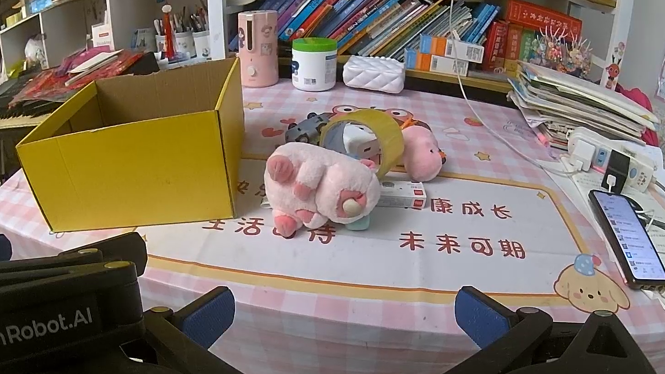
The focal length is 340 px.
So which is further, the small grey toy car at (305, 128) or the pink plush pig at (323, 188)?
My answer is the small grey toy car.
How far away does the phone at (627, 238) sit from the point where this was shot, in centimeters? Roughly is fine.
31 centimeters.
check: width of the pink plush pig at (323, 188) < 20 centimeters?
Yes
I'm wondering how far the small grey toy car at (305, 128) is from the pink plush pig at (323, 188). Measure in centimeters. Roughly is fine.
The distance is about 16 centimeters.
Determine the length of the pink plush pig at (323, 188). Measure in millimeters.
101 millimeters or so.
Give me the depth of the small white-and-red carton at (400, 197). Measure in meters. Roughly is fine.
It's roughly 0.37 meters from the lens.
